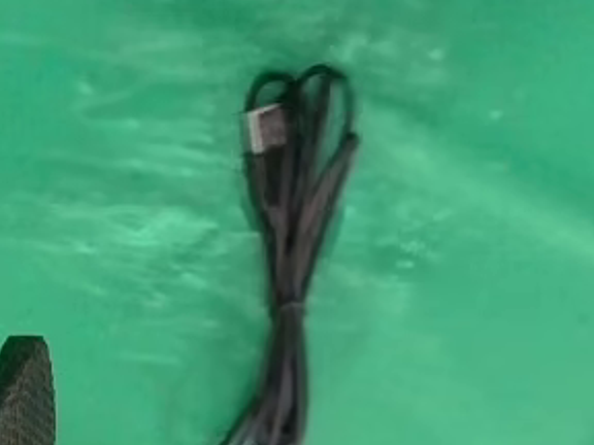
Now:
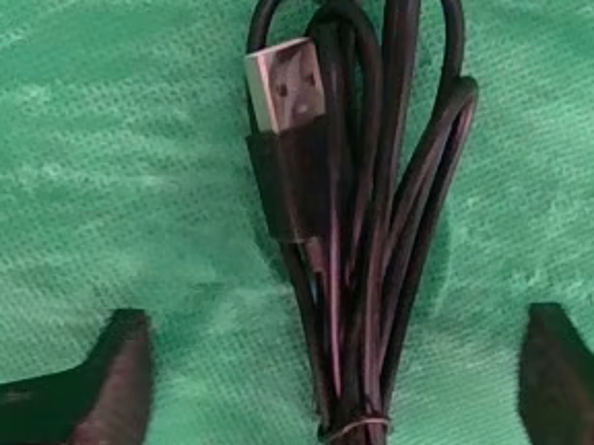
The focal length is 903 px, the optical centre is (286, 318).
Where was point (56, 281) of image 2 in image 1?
[133, 222]
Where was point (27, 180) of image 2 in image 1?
[124, 167]
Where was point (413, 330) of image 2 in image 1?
[321, 261]
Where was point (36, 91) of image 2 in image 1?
[132, 122]
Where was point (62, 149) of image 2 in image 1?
[143, 152]
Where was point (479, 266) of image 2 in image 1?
[358, 229]
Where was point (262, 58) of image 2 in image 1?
[252, 115]
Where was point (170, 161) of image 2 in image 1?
[199, 163]
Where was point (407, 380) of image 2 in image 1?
[317, 290]
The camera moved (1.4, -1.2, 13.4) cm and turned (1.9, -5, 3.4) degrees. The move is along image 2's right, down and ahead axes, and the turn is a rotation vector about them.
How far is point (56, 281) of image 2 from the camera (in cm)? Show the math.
In image 1: (133, 222)
Lens distortion: small
With the camera's turn undone = (133, 222) rotated by (-1.9, 5, -3.4) degrees = (209, 260)
Shift in x = 209 - 56 = 153 px
Pixels from centre = 209 - 286 = -77 px
Depth = (focal length * move right - pixels from centre * move ahead) / shift = (903 * 1.4 - (-77) * 13.4) / 153 = (1264.2 - (-1031.8)) / 153 = 2296 / 153 = 15.0 cm
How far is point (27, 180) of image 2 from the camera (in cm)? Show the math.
In image 1: (124, 167)
Lens distortion: small
With the camera's turn undone = (124, 167) rotated by (-1.9, 5, -3.4) degrees = (197, 207)
Shift in x = 197 - 27 = 170 px
Pixels from centre = 197 - 286 = -89 px
Depth = (focal length * move right - pixels from centre * move ahead) / shift = (903 * 1.4 - (-89) * 13.4) / 170 = (1264.2 - (-1192.6)) / 170 = 2456.8 / 170 = 14.5 cm
